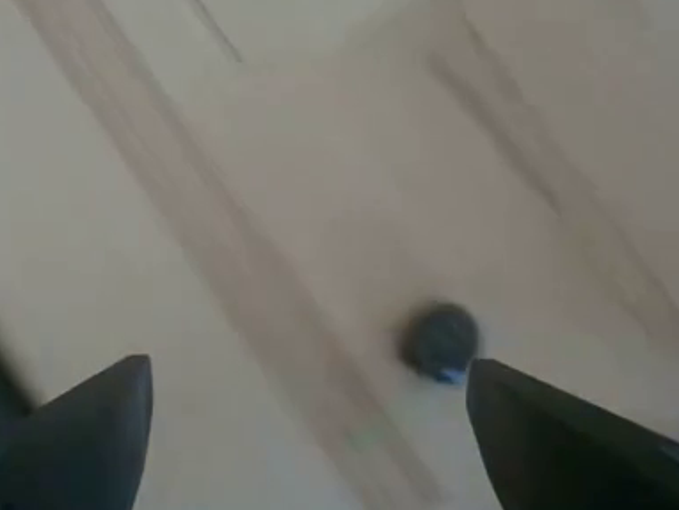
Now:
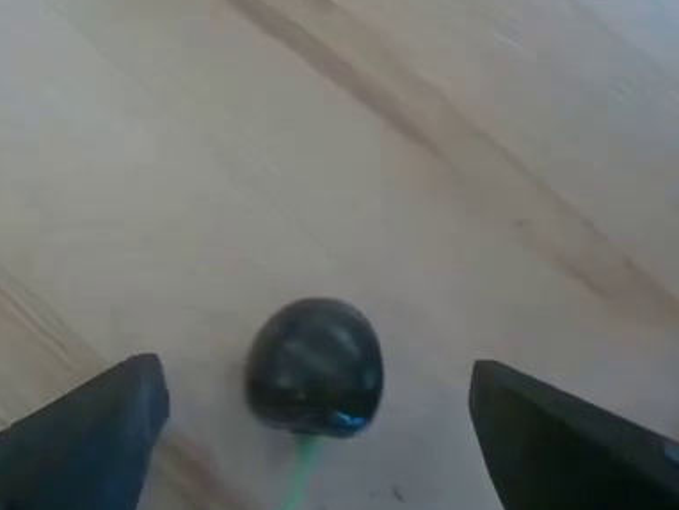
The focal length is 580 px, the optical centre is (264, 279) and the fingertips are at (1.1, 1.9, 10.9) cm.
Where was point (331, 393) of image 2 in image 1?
[442, 358]
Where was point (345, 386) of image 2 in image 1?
[452, 355]
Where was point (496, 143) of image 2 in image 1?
[603, 210]
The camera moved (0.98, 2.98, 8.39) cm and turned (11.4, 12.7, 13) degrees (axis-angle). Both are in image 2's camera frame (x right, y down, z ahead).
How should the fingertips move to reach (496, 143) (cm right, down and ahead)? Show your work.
Same point in image 1: (603, 210)
Lens distortion: small
Without the rotation = (603, 210) rotated by (-11.4, -12.7, -13) degrees = (437, 273)
Shift in y = 273 - 143 = 130 px
Pixels from centre = 273 - 279 = -6 px
Depth = (focal length * move down - pixels from centre * move ahead) / shift = (580 * 2.98 - (-6) * 8.39) / 130 = (1728.4 - (-50.34)) / 130 = 1778.74 / 130 = 13.7 cm
Right of the camera = (x - centre x) * depth / focal length = (496 - 264) * 13.7 / 580 = 5.5 cm
Down from the camera = (y - centre y) * depth / focal length = (143 - 279) * 13.7 / 580 = -3.2 cm
From the fingertips = (right, down, depth) - fingertips = (5.5, -3.2, 13.7) - (1.1, 1.9, 10.9) = (4.4, -5.1, 2.8) cm
Between the fingers? no
